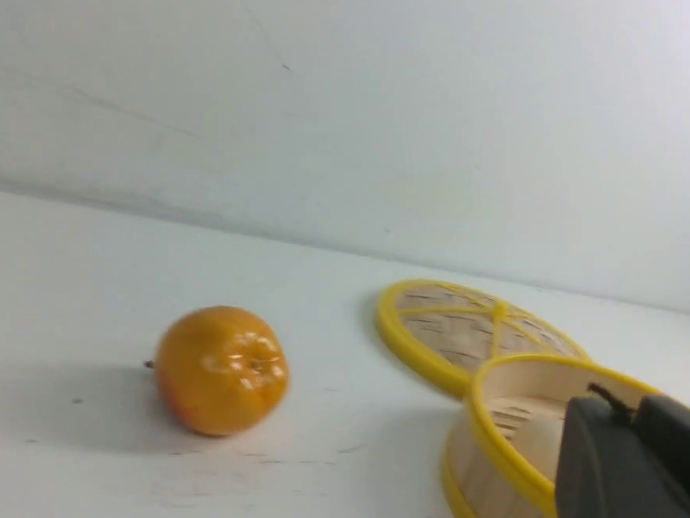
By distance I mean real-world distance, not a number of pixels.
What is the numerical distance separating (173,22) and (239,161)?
0.15 m

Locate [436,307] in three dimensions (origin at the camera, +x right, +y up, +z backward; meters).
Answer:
(0.087, -0.046, -0.672)

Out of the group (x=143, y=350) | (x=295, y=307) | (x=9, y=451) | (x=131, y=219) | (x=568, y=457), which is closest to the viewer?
(x=568, y=457)

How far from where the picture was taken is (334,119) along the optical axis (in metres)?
0.74

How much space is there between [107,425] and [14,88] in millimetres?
373

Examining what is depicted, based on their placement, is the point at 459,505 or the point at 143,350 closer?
the point at 459,505

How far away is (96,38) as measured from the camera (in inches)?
25.40

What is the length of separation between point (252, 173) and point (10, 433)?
405 mm

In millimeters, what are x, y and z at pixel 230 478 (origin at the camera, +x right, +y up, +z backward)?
(-67, -129, -414)

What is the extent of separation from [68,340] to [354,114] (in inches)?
14.98

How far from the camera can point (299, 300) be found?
26.32 inches

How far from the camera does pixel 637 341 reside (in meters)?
0.85

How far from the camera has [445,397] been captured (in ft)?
1.91

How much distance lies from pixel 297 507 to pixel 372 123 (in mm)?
451

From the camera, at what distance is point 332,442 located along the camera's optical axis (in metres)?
0.48

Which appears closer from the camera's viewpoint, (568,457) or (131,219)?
(568,457)

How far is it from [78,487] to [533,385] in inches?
13.42

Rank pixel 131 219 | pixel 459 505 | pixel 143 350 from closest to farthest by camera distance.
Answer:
1. pixel 459 505
2. pixel 143 350
3. pixel 131 219

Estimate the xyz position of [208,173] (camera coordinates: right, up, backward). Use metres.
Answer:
(-0.141, 0.088, -0.732)

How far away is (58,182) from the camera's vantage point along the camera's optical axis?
0.70m

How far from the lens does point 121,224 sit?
2.321ft

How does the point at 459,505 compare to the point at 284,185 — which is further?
the point at 284,185

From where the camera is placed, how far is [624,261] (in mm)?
937
